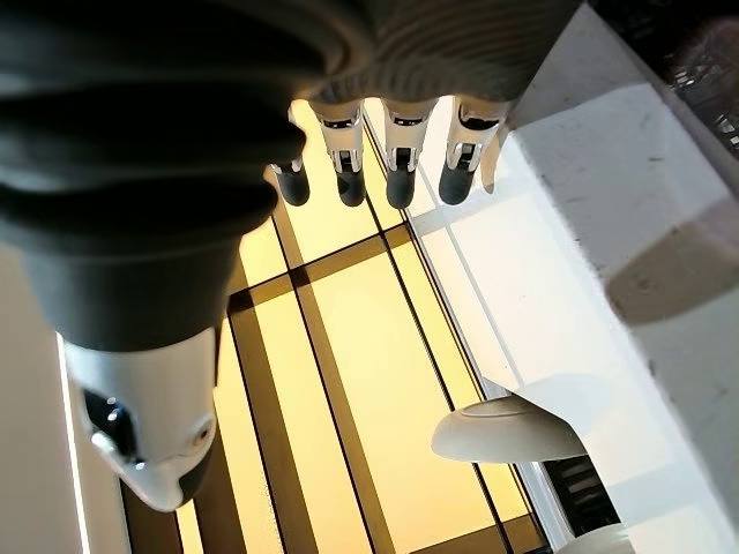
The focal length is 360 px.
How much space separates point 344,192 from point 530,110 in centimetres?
8.3

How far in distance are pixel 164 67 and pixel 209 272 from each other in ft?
0.095

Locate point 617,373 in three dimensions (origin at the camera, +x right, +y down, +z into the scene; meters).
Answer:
(0.077, 0.023, 0.107)

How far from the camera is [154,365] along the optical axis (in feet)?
0.208

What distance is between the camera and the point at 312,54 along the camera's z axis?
0.056m

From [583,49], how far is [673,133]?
36 mm

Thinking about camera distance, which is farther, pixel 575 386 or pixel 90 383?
pixel 575 386

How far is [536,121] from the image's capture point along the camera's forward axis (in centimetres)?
10.9

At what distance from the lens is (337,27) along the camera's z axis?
56mm

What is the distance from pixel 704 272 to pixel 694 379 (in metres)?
0.026

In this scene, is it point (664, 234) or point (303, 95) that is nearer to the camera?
point (303, 95)

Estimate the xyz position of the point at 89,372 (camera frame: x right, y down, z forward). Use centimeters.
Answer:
(-4.5, 1.3, 6.3)

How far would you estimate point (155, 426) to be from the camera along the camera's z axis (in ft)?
0.227

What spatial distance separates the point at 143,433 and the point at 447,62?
0.305ft

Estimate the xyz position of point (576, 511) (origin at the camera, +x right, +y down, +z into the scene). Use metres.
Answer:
(0.331, 0.321, 0.540)

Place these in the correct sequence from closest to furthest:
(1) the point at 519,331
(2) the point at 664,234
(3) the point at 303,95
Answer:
(3) the point at 303,95, (2) the point at 664,234, (1) the point at 519,331

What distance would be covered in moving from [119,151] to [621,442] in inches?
6.26

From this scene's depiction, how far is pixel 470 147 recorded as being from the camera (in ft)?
0.388

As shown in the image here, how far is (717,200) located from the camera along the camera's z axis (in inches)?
3.63

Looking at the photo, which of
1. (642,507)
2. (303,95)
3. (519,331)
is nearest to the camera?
(303,95)

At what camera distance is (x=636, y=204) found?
97mm

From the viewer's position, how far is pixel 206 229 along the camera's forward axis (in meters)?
0.055

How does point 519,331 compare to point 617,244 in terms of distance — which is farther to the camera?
point 519,331
